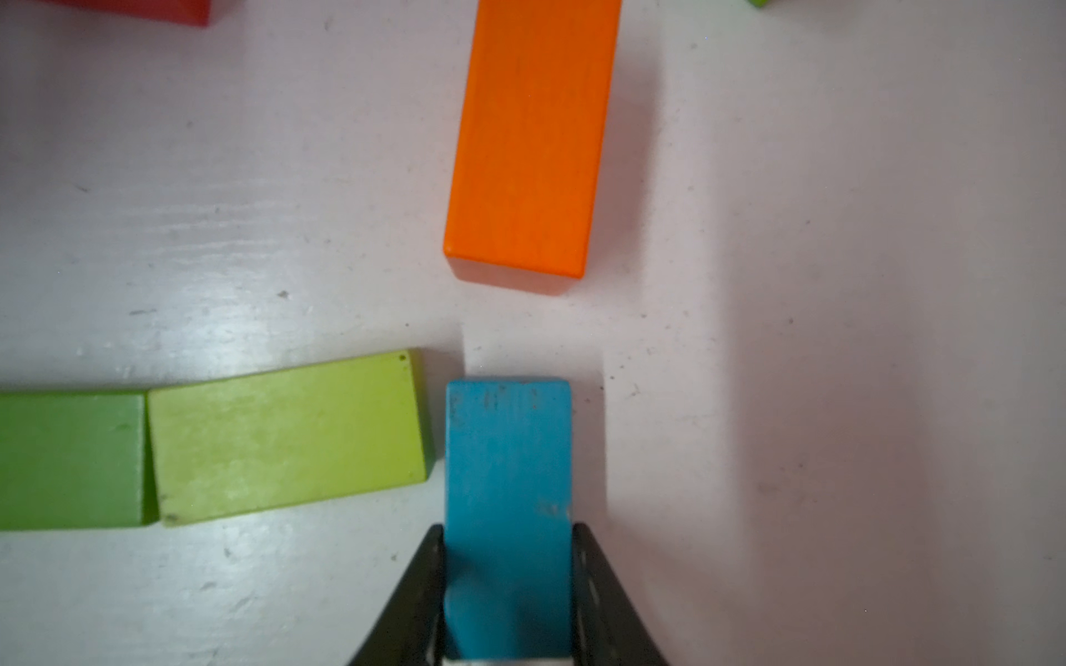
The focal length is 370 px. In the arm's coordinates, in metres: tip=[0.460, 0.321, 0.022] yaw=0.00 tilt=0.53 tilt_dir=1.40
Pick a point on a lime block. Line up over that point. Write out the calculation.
Lime block: at (288, 438)
Going straight down, the gripper lands at: (517, 545)
Error right in the picture ≈ -0.054 m
Error up in the picture ≈ 0.027 m
Picture right, in the arm's axes = (cos(yaw), sin(yaw)) = (cos(0.00), sin(0.00)) = (1.000, 0.000)
Picture up, in the arm's axes = (-sin(yaw), cos(yaw)) = (0.000, 1.000)
Move = error right × picture right + error up × picture up = -0.054 × (1.000, 0.000) + 0.027 × (0.000, 1.000) = (-0.054, 0.027) m
Target = tip + move = (0.460, 0.321) + (-0.054, 0.027) = (0.406, 0.348) m
Distance to move = √((-0.054)² + 0.027²) = 0.060 m
Already lined up (within 0.02 m)? 0.060 ≥ 0.02, so no
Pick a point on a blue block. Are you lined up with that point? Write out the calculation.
Blue block: at (507, 450)
Going straight down, the gripper lands at: (517, 545)
Error right in the picture ≈ -0.004 m
Error up in the picture ≈ 0.025 m
Picture right, in the arm's axes = (cos(yaw), sin(yaw)) = (cos(0.00), sin(0.00)) = (1.000, 0.000)
Picture up, in the arm's axes = (-sin(yaw), cos(yaw)) = (0.000, 1.000)
Move = error right × picture right + error up × picture up = -0.004 × (1.000, 0.000) + 0.025 × (0.000, 1.000) = (-0.004, 0.025) m
Target = tip + move = (0.460, 0.321) + (-0.004, 0.025) = (0.456, 0.346) m
Distance to move = √((-0.004)² + 0.025²) = 0.025 m
Lined up (within 0.02 m)? 0.025 ≥ 0.02, so no
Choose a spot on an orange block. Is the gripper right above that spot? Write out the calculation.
Orange block: at (527, 132)
Going straight down, the gripper lands at: (517, 545)
Error right in the picture ≈ -0.001 m
Error up in the picture ≈ 0.088 m
Picture right, in the arm's axes = (cos(yaw), sin(yaw)) = (cos(0.00), sin(0.00)) = (1.000, 0.000)
Picture up, in the arm's axes = (-sin(yaw), cos(yaw)) = (0.000, 1.000)
Move = error right × picture right + error up × picture up = -0.001 × (1.000, 0.000) + 0.088 × (0.000, 1.000) = (-0.001, 0.088) m
Target = tip + move = (0.460, 0.321) + (-0.001, 0.088) = (0.459, 0.409) m
Distance to move = √((-0.001)² + 0.088²) = 0.088 m
Lined up (within 0.02 m)? 0.088 ≥ 0.02, so no
